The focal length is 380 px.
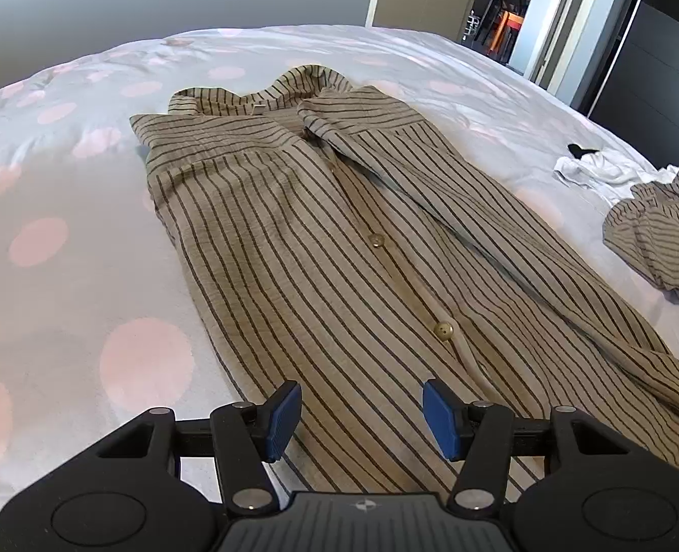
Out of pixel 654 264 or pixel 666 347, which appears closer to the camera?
pixel 666 347

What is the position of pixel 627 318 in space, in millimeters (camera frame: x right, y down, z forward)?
(242, 31, 251)

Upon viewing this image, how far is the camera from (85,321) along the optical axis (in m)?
0.203

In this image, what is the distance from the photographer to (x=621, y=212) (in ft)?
1.231

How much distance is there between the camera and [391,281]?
0.257 m

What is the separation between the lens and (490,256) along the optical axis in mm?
283

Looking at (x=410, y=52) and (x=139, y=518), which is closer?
(x=139, y=518)

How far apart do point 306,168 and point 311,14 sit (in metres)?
1.530

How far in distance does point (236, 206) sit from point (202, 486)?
20.5 centimetres

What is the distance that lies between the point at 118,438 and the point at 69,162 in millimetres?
378

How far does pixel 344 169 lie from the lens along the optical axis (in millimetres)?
345

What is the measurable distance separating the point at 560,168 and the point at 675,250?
7.43 inches

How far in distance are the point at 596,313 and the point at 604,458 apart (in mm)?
256

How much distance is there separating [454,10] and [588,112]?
0.934 metres

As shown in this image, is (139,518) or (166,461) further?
(166,461)

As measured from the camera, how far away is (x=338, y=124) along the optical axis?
39.2 cm

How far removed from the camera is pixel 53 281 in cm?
21.9

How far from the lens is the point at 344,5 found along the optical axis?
143.9 cm

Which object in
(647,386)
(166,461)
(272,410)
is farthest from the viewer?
(647,386)

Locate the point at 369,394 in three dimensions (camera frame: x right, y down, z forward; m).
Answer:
(0.016, 0.065, 0.201)

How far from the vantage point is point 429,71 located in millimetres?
649

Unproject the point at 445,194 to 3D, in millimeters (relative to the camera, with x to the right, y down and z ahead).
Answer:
(93, -74, 324)

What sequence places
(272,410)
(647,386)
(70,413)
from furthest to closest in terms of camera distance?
(647,386), (70,413), (272,410)
